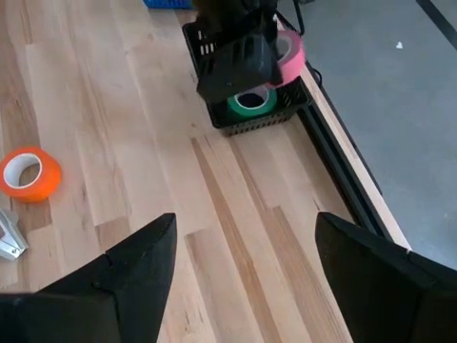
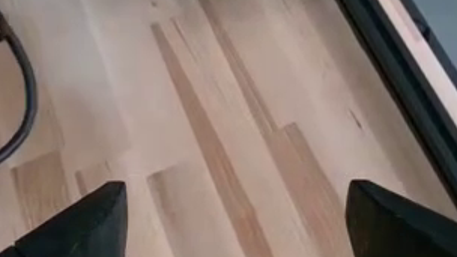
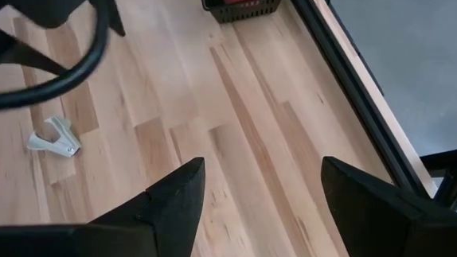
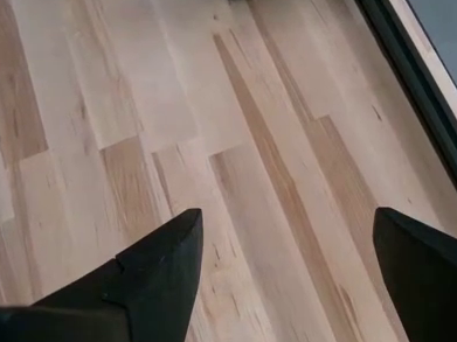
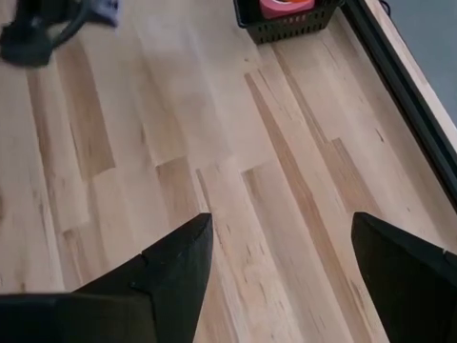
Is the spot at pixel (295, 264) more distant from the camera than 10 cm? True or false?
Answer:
True.
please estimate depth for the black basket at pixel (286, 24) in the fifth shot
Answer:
About 33.1 cm.
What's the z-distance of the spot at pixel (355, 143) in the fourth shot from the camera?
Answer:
About 32.2 cm.
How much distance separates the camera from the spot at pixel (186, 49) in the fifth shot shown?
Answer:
About 39.4 cm.
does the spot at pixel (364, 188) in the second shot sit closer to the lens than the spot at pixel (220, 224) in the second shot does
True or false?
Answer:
True.
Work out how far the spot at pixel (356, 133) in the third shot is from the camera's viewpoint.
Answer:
About 31.6 cm.
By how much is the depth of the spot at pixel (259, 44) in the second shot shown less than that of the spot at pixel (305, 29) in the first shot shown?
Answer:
119.5 cm.
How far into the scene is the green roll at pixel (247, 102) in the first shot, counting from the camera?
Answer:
About 37.5 cm.
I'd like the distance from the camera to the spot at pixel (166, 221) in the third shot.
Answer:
About 6.5 cm.
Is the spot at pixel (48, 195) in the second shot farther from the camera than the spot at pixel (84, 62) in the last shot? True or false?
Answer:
False.
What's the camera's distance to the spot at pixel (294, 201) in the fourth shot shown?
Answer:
About 32.0 cm.
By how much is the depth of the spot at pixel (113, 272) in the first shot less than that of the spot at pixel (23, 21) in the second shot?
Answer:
31.9 cm.
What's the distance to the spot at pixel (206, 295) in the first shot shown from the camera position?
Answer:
About 31.6 cm.
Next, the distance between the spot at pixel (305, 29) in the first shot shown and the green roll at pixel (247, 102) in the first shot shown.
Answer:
About 140.1 cm.
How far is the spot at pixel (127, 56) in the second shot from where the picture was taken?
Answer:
About 37.1 cm.
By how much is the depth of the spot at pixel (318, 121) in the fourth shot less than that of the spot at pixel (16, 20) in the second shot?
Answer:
5.2 cm.
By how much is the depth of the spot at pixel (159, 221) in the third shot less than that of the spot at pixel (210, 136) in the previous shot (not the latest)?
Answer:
28.1 cm.
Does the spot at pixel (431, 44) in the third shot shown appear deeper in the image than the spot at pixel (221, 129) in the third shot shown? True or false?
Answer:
True.
